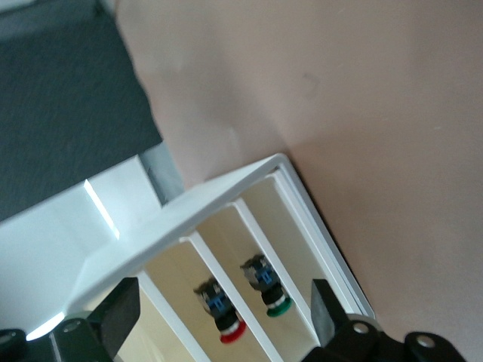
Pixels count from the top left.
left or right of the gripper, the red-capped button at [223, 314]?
left
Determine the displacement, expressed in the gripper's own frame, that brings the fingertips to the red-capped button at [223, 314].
Left by 1.6 cm, down by 12.0 cm and forward by 19.3 cm.
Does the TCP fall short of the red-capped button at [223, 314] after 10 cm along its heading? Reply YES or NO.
YES.
